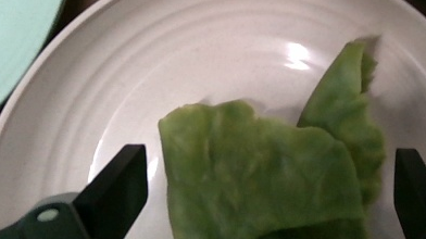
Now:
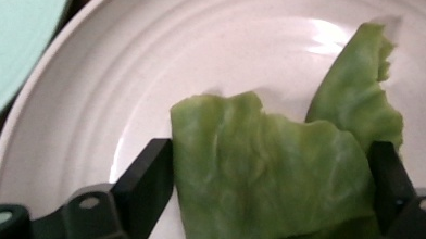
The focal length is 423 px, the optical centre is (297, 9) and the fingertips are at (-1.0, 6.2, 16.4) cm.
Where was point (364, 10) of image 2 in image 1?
[327, 30]
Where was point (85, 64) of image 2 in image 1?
[70, 72]
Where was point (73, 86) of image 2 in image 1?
[59, 91]
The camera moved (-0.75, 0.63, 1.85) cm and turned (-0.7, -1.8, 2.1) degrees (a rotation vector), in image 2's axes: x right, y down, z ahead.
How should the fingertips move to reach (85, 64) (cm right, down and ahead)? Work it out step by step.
In image 1: (70, 72)
Lens distortion: small
Corrected for the turn = (70, 72) rotated by (0.7, 1.8, -2.1) degrees = (90, 74)
Disparity in y = 74 − 64 = 10 px
Pixels from centre = 74 − 9 = 65 px
Depth = (focal length × move down − pixels from centre × move ahead) / disparity = (423 × 0.63 − 65 × 1.85) / 10 = (266.49 − 120.25) / 10 = 146.24 / 10 = 14.6 cm
Right of the camera = (x − centre x) × depth / focal length = (85 − 297) × 14.6 / 423 = -7.3 cm
Down from the camera = (y − centre y) × depth / focal length = (64 − 9) × 14.6 / 423 = 1.9 cm
From the fingertips = (right, down, depth) − fingertips = (-7.3, 1.9, 14.6) − (-1.0, 6.2, 16.4) = (-6.3, -4.3, -1.8) cm
Is that point where the fingertips would close? no
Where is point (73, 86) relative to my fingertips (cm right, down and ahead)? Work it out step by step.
In image 1: (59, 91)
Lens distortion: small
Corrected for the turn = (59, 91) rotated by (0.7, 1.8, -2.1) degrees = (80, 93)
Disparity in x = 80 − 73 = 7 px, too small to triangulate
Depth by eye ≈ 14.7 cm
Right of the camera = (x − centre x) × depth / focal length = (73 − 297) × 14.7 / 423 = -7.8 cm
Down from the camera = (y − centre y) × depth / focal length = (86 − 9) × 14.7 / 423 = 2.7 cm
From the fingertips = (right, down, depth) − fingertips = (-7.8, 2.7, 14.7) − (-1.0, 6.2, 16.4) = (-6.8, -3.5, -1.7) cm
Is that point where the fingertips would close? no
